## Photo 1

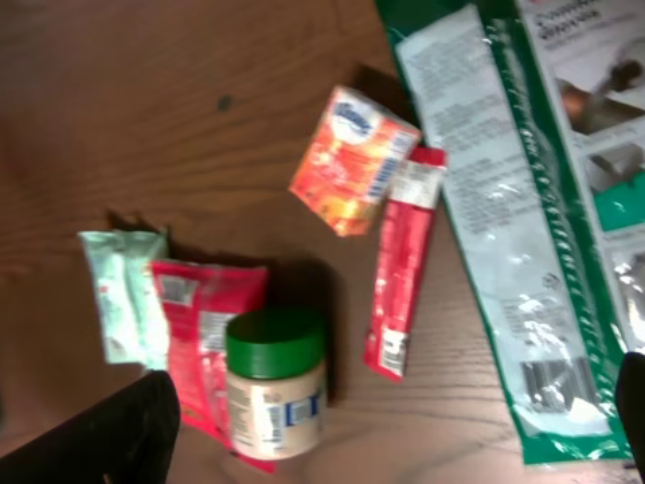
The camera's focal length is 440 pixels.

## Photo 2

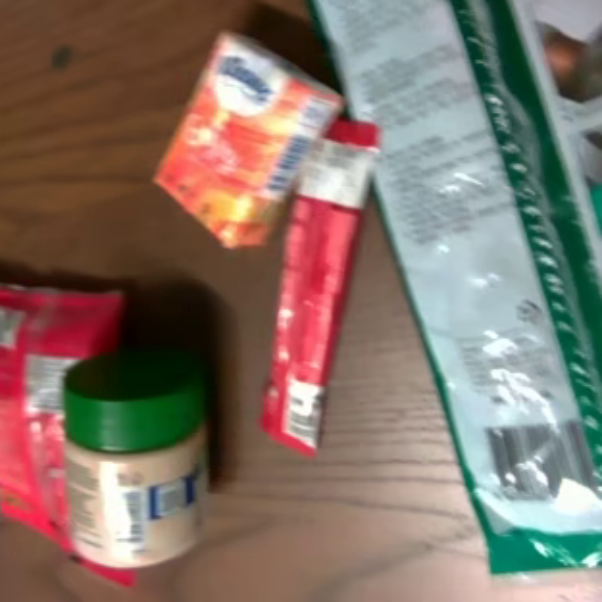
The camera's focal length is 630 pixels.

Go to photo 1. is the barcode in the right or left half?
right
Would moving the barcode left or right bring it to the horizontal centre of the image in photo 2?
left
